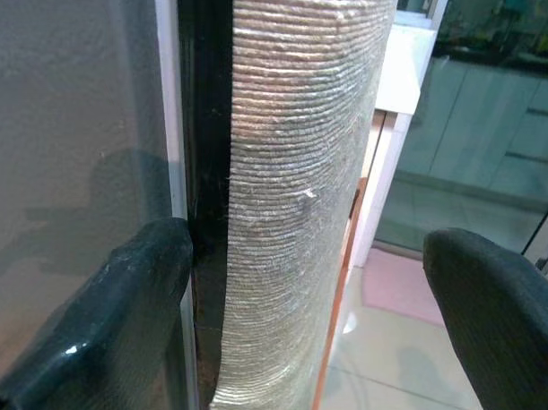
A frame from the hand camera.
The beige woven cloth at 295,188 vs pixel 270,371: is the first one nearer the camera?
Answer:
yes
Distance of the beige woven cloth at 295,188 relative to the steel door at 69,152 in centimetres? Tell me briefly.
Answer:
Just about 7cm.
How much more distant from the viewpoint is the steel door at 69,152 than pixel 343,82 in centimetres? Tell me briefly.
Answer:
By about 2cm.
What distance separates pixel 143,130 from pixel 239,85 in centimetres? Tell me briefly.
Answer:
Roughly 4cm.
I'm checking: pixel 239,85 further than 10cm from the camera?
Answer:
no
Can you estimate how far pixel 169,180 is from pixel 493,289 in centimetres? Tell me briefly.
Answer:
Somewhere around 8cm.
